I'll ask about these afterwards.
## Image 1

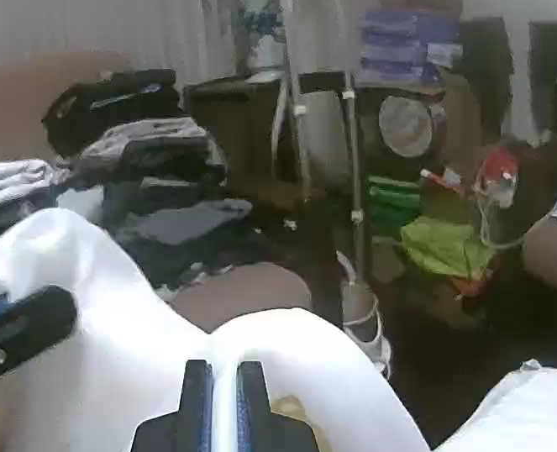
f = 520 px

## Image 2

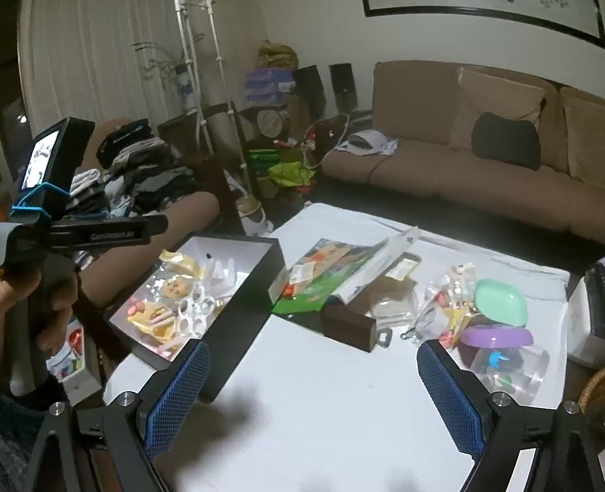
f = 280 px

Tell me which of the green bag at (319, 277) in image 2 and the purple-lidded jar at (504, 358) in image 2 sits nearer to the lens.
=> The purple-lidded jar.
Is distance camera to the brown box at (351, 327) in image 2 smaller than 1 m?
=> Yes.
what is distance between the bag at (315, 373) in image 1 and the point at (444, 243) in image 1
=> 1.403 m.
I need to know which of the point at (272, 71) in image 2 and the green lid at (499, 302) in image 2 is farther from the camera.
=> The point at (272, 71) in image 2.
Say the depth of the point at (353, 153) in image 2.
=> 1.353 m.
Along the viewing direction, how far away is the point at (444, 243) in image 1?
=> 1.463 m.
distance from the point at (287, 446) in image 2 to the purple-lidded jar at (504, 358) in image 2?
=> 0.347 m.
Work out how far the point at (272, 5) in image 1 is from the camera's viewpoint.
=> 1.267 m.
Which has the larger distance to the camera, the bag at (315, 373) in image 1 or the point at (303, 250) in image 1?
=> The point at (303, 250) in image 1.
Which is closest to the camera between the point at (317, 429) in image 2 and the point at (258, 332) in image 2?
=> The point at (317, 429) in image 2.
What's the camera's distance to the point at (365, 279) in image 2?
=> 0.492 m.
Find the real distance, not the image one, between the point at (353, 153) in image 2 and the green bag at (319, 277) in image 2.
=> 0.940 m.
